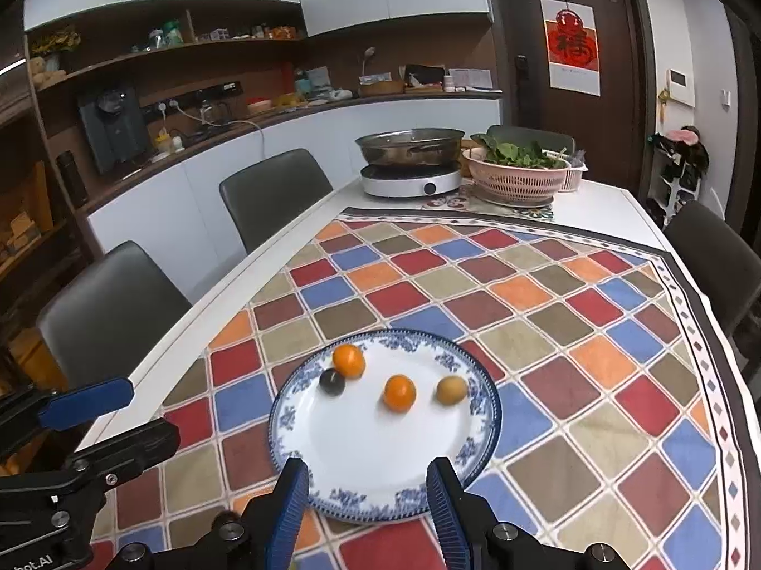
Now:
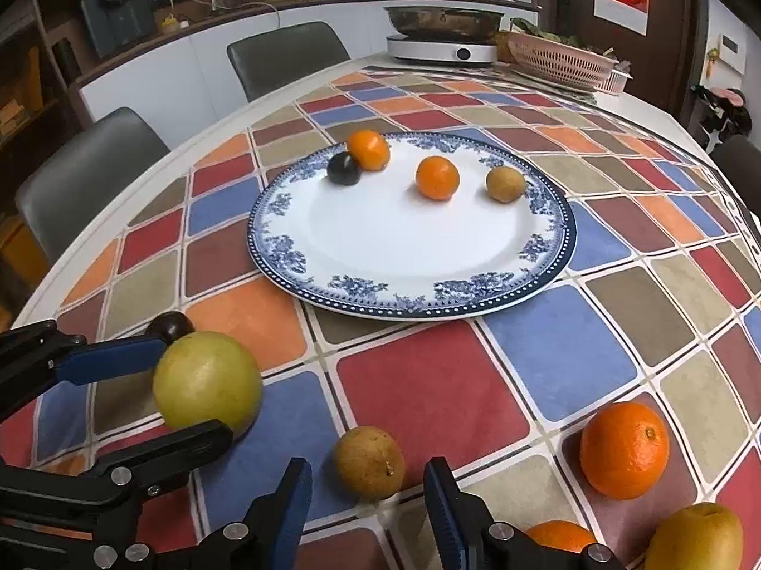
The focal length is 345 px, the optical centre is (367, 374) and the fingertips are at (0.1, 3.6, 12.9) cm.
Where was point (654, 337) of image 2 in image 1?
[558, 499]
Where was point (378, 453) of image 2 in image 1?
out of view
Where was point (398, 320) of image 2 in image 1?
[373, 524]
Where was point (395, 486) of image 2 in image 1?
out of view
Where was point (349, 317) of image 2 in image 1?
[343, 522]
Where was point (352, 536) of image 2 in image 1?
out of view
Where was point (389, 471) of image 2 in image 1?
out of view
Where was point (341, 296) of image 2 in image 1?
[337, 507]
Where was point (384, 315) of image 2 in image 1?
[364, 521]
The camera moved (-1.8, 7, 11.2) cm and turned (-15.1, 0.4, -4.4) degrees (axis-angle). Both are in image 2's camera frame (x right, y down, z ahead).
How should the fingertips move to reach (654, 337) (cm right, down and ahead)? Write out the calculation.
Same point in image 1: (558, 499)
Lens distortion: too large to triangulate
Depth ≈ 14.9 cm
Right of the camera ≈ 16.9 cm
Down from the camera ≈ -2.2 cm
From the fingertips = (right, down, depth) - fingertips = (16.9, -2.2, 14.9) - (0.1, 3.6, 12.9) = (16.8, -5.8, 2.0) cm
Between the fingers? no
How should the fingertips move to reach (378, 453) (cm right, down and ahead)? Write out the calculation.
Same point in image 1: out of view, so can't triangulate
Depth ≈ 11.6 cm
Right of the camera = (x - centre x) * depth / focal length = (378 - 367) * 11.6 / 345 = 0.4 cm
Down from the camera = (y - centre y) * depth / focal length = (453 - 374) * 11.6 / 345 = 2.7 cm
From the fingertips = (right, down, depth) - fingertips = (0.4, 2.7, 11.6) - (0.1, 3.6, 12.9) = (0.3, -0.9, -1.3) cm
Between the fingers? maybe
